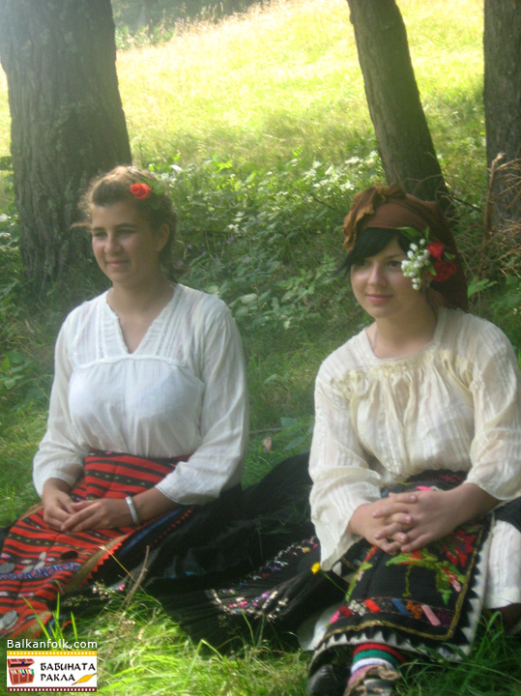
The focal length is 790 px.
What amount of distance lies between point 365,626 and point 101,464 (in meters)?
1.31

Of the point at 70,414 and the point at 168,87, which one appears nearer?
the point at 70,414

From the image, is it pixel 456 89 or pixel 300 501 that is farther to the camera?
pixel 456 89

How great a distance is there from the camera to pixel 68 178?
5.51m

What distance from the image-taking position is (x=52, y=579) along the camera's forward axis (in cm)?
272

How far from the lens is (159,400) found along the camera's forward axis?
2.95 meters

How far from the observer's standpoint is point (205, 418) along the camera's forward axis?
3059 mm

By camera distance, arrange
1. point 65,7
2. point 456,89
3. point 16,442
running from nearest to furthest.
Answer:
point 16,442
point 65,7
point 456,89

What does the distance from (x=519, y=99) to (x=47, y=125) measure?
3.12m

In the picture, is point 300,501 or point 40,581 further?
point 300,501

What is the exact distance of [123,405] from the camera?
2.99 metres

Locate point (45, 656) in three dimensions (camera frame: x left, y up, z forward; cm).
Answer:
(68, -98, 250)

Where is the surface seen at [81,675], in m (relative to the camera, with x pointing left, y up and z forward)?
(0.55, -1.01, 2.44)

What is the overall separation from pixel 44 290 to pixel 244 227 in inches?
65.3

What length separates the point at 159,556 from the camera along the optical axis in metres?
2.84

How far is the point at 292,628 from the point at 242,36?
12861 mm

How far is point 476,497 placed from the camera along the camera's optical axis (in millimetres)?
2348

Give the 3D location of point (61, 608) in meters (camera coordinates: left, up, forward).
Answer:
(0.68, -0.90, 2.72)

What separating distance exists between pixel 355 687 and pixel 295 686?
0.32 metres

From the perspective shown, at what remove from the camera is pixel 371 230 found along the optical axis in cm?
255

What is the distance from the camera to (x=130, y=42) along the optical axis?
1530cm

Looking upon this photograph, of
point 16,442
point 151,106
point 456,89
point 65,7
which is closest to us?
point 16,442

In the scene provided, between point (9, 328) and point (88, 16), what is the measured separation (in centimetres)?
226
